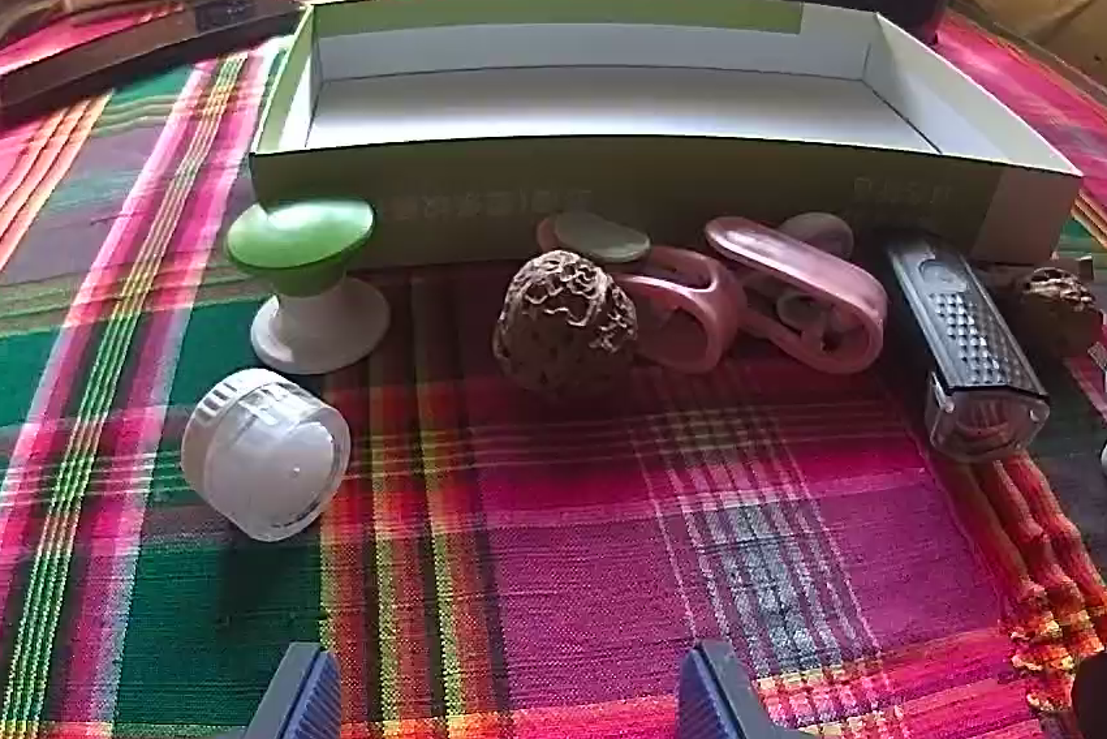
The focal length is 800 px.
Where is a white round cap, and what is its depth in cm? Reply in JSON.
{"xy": [265, 455], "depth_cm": 13.3}
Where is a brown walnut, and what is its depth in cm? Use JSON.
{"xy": [565, 325], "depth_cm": 15.2}
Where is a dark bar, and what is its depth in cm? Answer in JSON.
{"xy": [143, 56], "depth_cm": 31.5}
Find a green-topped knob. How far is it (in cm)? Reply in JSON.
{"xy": [308, 276], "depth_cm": 16.1}
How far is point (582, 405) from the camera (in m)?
0.17
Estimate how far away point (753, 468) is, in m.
0.16
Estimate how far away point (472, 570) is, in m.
0.14
